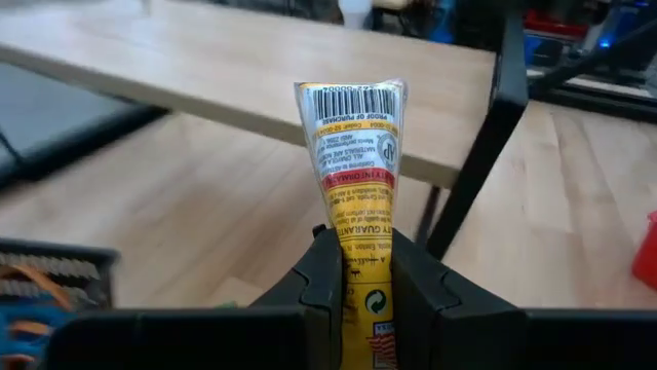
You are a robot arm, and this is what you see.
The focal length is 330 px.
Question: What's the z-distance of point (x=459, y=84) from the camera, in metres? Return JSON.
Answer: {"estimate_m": 0.217}

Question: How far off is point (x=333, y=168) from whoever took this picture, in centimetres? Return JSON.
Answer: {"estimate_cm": 9.6}

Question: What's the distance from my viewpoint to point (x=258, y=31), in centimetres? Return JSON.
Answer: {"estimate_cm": 29.5}

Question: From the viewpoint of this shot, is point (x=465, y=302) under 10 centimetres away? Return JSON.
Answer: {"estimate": true}

